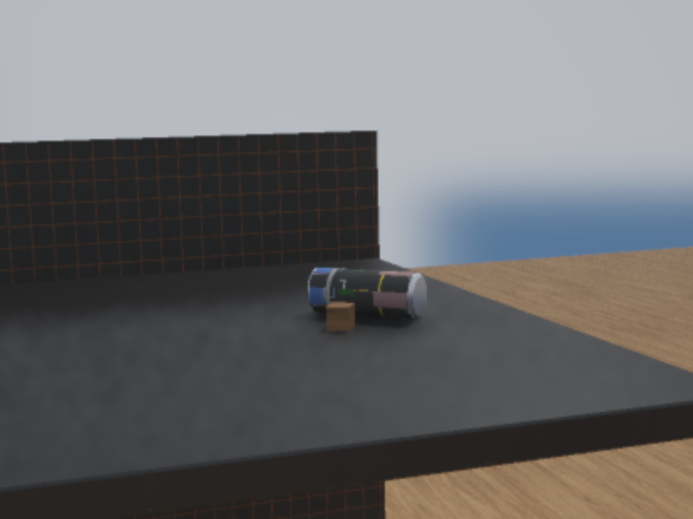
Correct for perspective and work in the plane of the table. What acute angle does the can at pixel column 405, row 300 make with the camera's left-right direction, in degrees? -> 25 degrees
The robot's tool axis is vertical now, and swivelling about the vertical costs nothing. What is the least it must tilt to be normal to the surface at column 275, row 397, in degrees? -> 0 degrees
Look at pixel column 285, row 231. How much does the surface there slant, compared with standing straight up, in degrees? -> 0 degrees
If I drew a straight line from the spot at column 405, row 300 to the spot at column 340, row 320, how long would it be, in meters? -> 0.08 m
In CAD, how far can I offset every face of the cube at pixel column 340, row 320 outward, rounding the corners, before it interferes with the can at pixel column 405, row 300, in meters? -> 0.03 m
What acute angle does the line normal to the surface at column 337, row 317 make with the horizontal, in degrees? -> 0 degrees
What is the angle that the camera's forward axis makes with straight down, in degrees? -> 82 degrees
